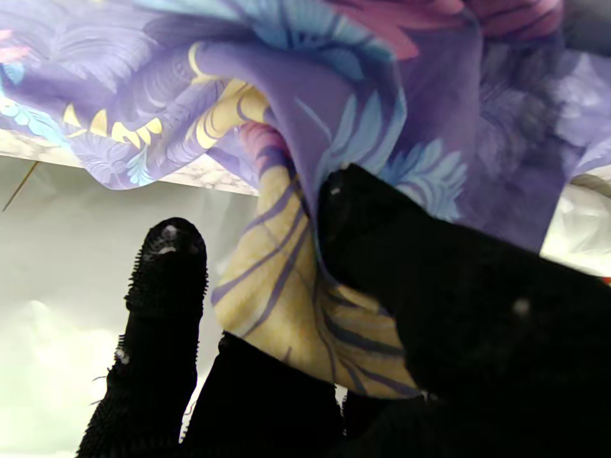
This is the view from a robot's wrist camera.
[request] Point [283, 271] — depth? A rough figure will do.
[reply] About 0.08 m
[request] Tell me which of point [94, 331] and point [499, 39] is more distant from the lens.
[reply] Point [94, 331]
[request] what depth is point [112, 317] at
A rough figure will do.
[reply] About 0.55 m
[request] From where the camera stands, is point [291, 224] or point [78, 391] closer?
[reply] Point [291, 224]
